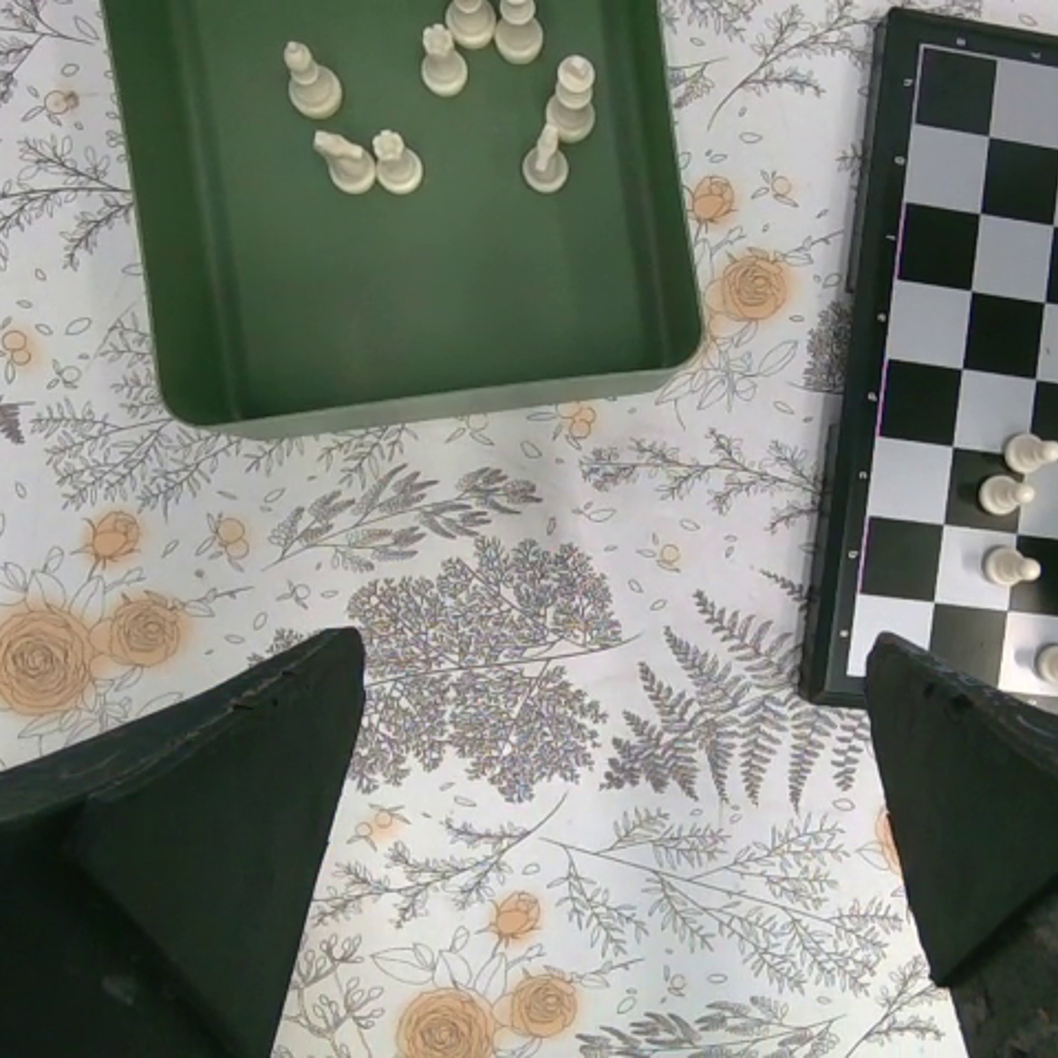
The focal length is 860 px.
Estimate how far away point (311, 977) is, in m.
0.34
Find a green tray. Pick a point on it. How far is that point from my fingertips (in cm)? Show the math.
Where the fingertips would meet: at (609, 648), depth ≈ 14.9 cm
Green tray: at (386, 331), depth ≈ 34.1 cm
Forward = object depth - fingertip depth = 34.1 - 14.9 = 19.2 cm
Right of the fingertips ≈ -9.1 cm
Down from the fingertips ≈ -10.1 cm
Distance = √(forward² + right² + down²) = √(19.2² + (-9.1)² + (-10.1)²) = 23.5 cm
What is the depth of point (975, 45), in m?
0.34
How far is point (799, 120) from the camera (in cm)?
35.5
